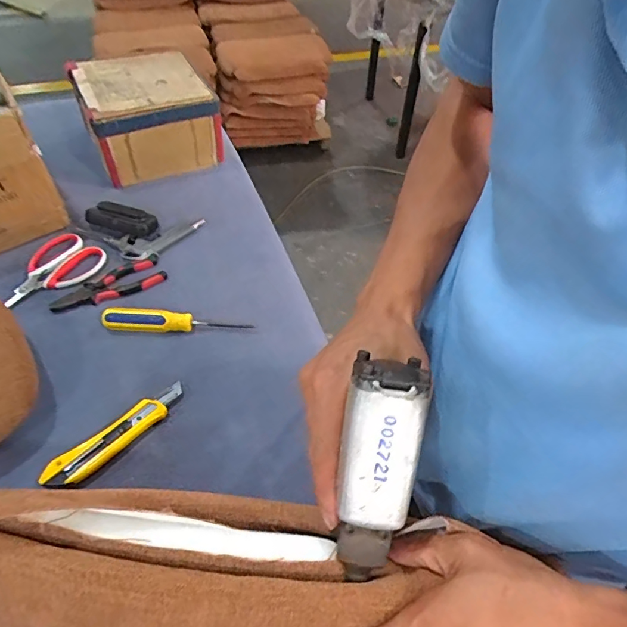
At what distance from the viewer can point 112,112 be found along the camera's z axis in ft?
2.423

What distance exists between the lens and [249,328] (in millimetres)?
641

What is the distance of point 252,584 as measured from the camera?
0.273 m

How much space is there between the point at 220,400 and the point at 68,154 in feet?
2.122

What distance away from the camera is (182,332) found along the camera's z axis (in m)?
0.624

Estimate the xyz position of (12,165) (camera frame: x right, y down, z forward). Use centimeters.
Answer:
(-41.2, -20.2, 63.6)

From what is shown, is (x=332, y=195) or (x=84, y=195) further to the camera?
(x=332, y=195)

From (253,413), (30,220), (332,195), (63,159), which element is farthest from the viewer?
(332,195)

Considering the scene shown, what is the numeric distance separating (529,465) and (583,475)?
0.032 m

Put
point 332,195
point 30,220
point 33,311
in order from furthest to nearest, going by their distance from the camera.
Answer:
point 332,195 → point 30,220 → point 33,311

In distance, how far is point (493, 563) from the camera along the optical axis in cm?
26.2

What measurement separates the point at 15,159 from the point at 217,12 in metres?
1.662

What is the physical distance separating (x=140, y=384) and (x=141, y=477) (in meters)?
0.118

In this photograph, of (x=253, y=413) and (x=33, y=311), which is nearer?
(x=253, y=413)

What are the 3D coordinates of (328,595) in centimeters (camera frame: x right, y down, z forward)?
(0.9, 16.5, 27.3)

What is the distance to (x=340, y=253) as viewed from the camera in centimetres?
188.8

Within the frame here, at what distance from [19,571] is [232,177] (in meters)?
0.708

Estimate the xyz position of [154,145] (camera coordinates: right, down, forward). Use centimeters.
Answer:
(-27.1, -28.5, 78.9)

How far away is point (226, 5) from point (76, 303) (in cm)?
175.9

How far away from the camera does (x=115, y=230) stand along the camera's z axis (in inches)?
29.11

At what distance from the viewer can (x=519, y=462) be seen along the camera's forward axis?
0.256 metres

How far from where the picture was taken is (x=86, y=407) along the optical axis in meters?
0.551

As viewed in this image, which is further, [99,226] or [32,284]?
[99,226]
